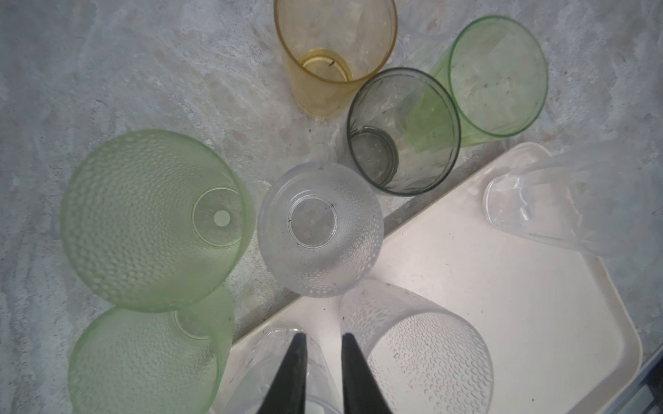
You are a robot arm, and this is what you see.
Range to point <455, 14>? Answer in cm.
The camera is 23.2 centimetres from point <455, 14>.
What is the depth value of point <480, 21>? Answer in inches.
Looks like 5.9 inches.
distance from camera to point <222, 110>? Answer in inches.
I'd say 8.0 inches.
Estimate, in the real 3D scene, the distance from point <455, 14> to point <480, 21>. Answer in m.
My estimate is 0.111 metres.
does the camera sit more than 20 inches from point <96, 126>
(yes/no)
no
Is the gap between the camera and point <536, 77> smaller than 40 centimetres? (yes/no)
yes
